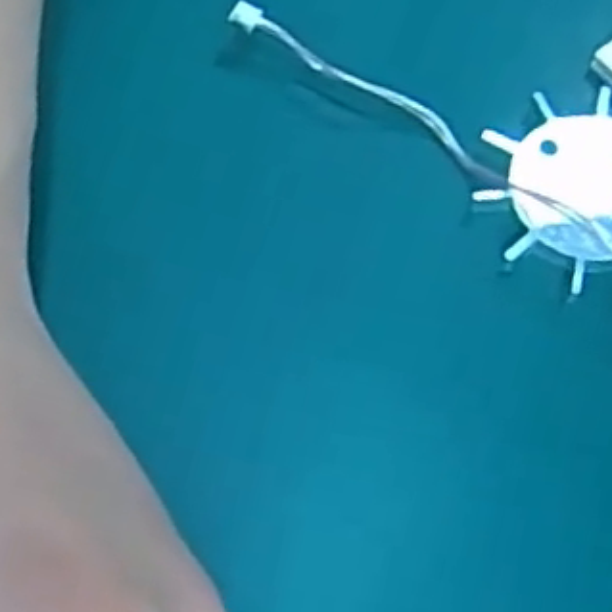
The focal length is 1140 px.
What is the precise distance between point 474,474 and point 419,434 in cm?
1.4

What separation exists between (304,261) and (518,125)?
4.9 cm

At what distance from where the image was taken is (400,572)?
0.24 meters

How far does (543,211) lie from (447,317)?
2.9 centimetres

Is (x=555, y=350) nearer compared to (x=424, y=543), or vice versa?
(x=555, y=350)

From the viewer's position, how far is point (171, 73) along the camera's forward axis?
0.23m

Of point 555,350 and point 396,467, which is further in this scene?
point 396,467

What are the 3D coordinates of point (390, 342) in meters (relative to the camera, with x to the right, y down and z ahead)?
(0.017, 0.007, 0.225)

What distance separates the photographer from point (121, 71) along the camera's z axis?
8.95 inches

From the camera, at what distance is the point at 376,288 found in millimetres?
221

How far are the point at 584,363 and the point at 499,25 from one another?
66mm

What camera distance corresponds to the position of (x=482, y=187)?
0.684ft

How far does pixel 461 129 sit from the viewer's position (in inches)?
8.31

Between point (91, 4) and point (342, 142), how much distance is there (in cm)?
5.8

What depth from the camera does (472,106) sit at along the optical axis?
0.695 feet

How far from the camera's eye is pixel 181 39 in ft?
0.73

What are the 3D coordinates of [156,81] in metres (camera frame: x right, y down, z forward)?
(-0.030, -0.044, 0.226)

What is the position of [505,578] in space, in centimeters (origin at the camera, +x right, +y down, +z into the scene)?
(4.1, 5.6, 23.4)

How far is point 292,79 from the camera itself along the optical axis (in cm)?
21.9
